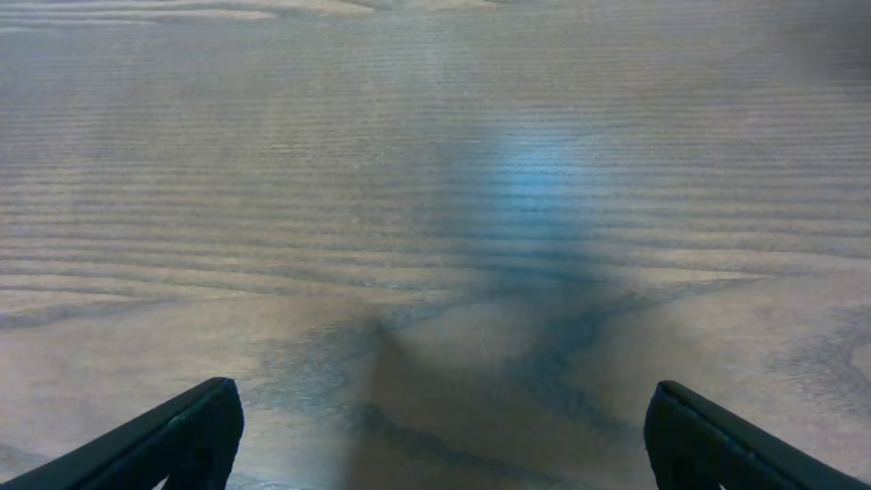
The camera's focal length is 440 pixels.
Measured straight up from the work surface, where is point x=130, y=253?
approximately 0.0 in
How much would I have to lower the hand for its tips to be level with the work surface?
approximately 3.1 in
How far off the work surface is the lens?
approximately 7.1 in
